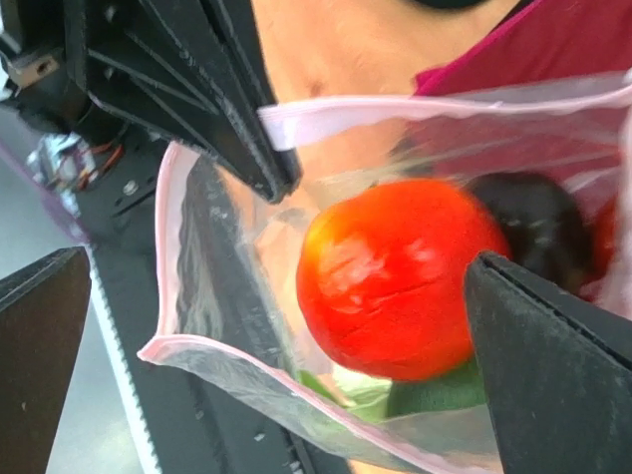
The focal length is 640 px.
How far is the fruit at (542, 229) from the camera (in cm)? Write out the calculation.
True span ≈ 6.1 cm
Edges: (506, 171), (579, 289)
Span in pixels = √((579 − 506)² + (289 − 171)²) = 139 px
Depth = focal length × true span / span in pixels = 640 × 6.1 / 139 = 28.1 cm
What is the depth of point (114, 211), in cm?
63.3
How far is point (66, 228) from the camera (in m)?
0.658
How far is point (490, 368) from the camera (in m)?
0.129
